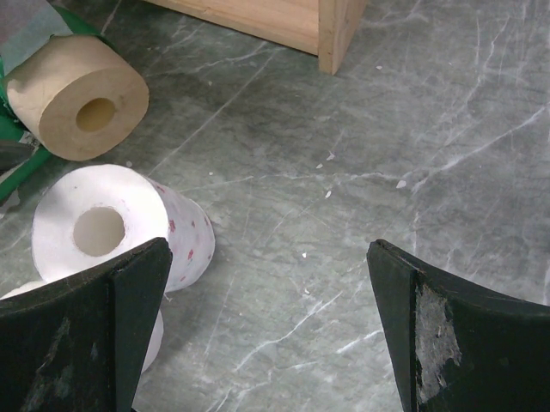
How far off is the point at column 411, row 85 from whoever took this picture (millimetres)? Roughly 363 mm.
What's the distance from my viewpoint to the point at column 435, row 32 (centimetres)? I'd say 37.1 cm.
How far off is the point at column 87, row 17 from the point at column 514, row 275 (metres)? I get 0.569 m.
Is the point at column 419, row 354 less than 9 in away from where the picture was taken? Yep
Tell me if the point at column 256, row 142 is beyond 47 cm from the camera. Nope
